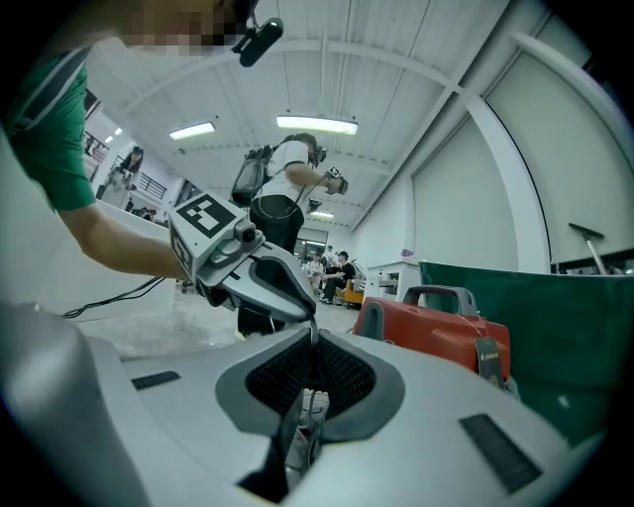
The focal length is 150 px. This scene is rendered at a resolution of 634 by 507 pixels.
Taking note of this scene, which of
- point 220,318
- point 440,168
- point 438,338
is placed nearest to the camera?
point 438,338

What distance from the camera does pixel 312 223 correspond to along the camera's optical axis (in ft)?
17.574

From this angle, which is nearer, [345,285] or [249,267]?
[249,267]

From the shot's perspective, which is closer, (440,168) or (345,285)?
(440,168)

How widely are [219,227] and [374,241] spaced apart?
3.673 metres

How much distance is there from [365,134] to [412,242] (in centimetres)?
197.6

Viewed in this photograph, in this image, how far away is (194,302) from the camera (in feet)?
3.747

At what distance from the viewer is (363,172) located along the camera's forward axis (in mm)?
3048

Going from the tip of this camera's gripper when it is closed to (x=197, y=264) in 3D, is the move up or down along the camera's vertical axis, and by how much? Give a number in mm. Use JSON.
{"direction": "up", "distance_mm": 44}

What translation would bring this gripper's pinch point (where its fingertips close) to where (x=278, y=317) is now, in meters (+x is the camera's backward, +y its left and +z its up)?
(-0.043, 0.032, -0.012)

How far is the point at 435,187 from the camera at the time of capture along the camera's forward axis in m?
1.693

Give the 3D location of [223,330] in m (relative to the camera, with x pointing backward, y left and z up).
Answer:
(-0.827, 0.602, -0.484)

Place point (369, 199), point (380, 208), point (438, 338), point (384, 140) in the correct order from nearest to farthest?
point (438, 338) < point (384, 140) < point (380, 208) < point (369, 199)

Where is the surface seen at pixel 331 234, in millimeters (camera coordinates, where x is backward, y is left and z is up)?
(-5297, -557, 783)

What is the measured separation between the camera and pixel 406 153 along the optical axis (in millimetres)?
2016

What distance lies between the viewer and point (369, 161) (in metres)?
2.607

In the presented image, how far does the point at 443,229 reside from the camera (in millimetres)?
1511

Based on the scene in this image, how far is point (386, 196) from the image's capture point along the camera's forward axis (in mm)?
3133

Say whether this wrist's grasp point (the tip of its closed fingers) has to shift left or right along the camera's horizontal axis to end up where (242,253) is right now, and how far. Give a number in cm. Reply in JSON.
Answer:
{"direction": "left", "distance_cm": 8.5}

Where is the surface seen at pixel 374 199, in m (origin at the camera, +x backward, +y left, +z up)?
(-3.577, -1.526, 1.460)

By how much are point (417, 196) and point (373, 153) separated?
1172 mm

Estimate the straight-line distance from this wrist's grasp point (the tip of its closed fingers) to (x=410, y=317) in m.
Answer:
0.108

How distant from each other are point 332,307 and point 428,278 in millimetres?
2046

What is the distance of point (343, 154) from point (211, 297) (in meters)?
3.286

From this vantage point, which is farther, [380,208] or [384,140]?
[380,208]

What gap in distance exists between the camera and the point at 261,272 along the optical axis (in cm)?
19.4

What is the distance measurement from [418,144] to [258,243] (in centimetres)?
305.6
